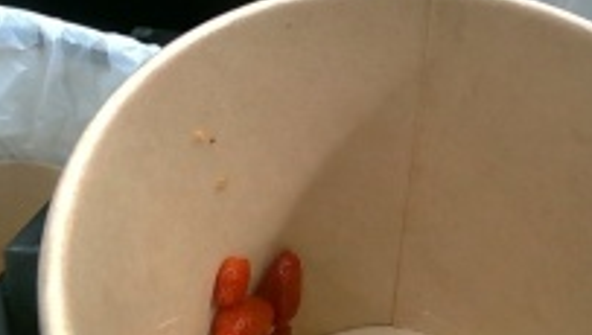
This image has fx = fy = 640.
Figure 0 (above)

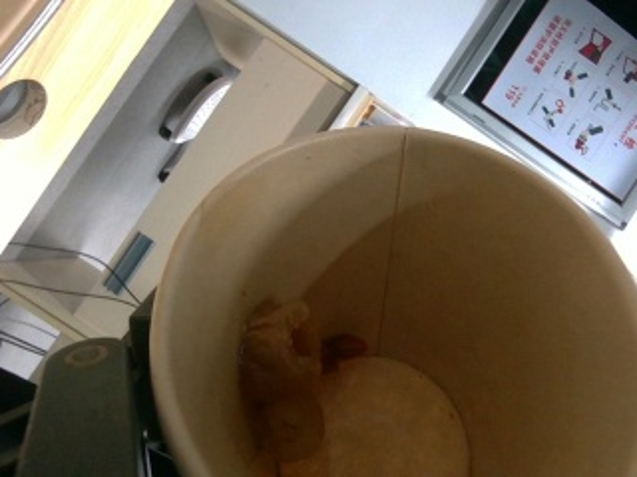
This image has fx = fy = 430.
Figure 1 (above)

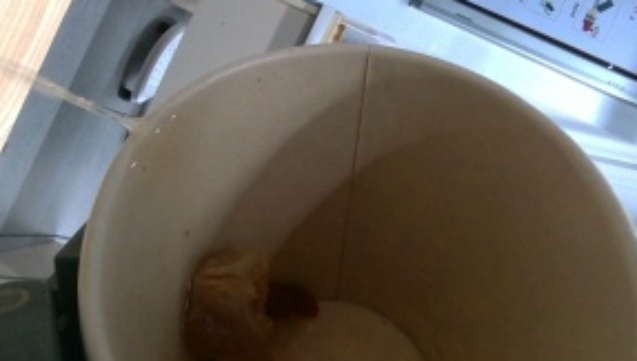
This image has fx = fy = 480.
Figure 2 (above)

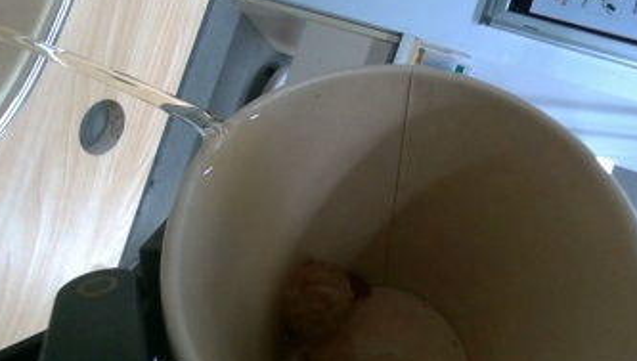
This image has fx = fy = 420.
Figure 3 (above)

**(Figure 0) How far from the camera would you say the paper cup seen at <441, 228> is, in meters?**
0.130 m

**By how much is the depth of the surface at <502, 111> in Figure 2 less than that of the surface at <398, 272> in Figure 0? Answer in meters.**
0.059 m

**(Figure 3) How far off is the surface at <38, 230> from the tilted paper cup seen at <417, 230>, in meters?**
0.327 m

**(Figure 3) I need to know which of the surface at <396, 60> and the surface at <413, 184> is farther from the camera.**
The surface at <396, 60>

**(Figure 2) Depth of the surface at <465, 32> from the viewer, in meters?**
1.448 m

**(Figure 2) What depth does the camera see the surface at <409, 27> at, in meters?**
1.452 m

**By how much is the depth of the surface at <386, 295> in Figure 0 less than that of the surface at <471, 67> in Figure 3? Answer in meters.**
1.330 m

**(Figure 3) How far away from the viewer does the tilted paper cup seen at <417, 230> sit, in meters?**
0.128 m

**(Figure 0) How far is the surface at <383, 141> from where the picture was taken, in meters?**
0.117 m

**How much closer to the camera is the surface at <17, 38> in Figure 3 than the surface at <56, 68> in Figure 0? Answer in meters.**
0.115 m

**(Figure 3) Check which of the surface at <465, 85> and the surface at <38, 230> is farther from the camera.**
The surface at <38, 230>

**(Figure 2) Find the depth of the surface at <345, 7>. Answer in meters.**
1.451 m

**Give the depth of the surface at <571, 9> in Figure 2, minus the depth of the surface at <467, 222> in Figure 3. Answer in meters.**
1.334 m

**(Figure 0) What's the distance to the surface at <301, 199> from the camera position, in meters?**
0.123 m

